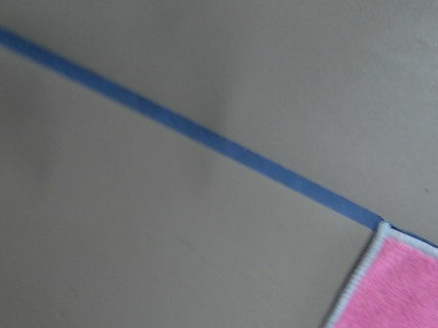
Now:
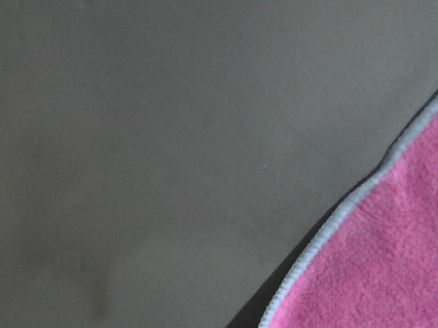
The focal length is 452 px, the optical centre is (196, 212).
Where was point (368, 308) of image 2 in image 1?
out of view
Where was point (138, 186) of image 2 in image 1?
out of view
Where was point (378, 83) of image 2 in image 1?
[291, 317]
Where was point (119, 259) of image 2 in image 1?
out of view
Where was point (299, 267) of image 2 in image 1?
out of view
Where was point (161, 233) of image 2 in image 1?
out of view
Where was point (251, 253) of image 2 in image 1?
out of view
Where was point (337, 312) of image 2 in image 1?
out of view
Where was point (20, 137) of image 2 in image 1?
out of view
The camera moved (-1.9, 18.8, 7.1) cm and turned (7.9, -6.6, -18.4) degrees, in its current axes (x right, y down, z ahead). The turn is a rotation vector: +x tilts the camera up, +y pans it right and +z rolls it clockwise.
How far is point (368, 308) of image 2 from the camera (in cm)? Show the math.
Match in image 1: out of view, so can't triangulate
Depth by eye: about 20.1 cm
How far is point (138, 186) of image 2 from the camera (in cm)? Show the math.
Match in image 1: out of view, so can't triangulate
Depth by eye: about 20.8 cm
